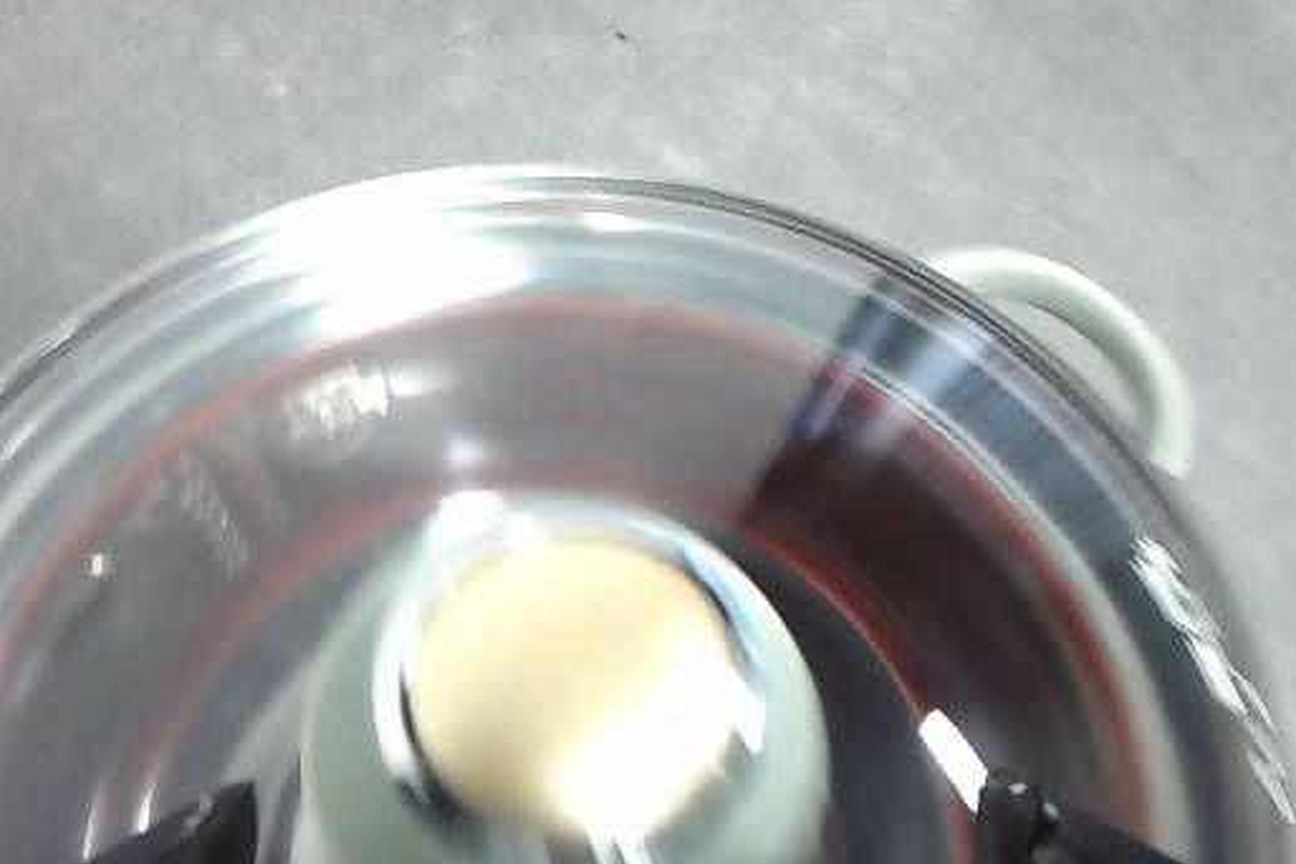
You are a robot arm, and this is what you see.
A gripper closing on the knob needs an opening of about 39 millimetres.
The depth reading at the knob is 136 millimetres.
